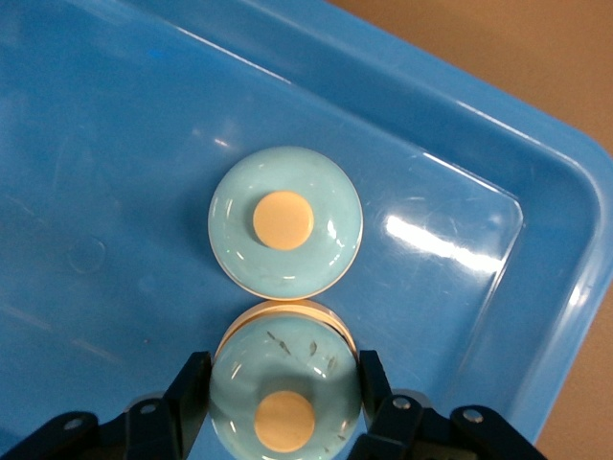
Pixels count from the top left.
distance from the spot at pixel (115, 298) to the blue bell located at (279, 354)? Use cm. 8.5 centimetres
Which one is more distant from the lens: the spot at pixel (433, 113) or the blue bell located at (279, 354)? The spot at pixel (433, 113)
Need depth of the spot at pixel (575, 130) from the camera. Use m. 0.139 metres
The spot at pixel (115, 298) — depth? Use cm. 16.3 centimetres
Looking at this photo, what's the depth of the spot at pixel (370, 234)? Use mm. 166 millimetres
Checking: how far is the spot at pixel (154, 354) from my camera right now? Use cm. 16.3 centimetres
